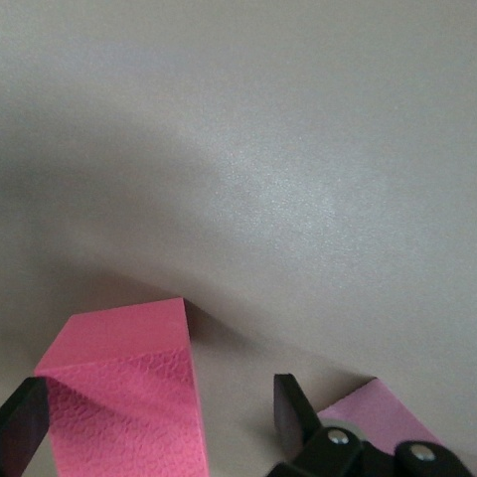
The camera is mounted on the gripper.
Homework: in the wrist camera image, how far above or below the gripper axis is the pink block near 126,416? (Unit: mm) Answer: Down: 6 mm.
In which lateral direction, left or right, does the pink block near 126,416 sit relative to the gripper? Answer: Left.
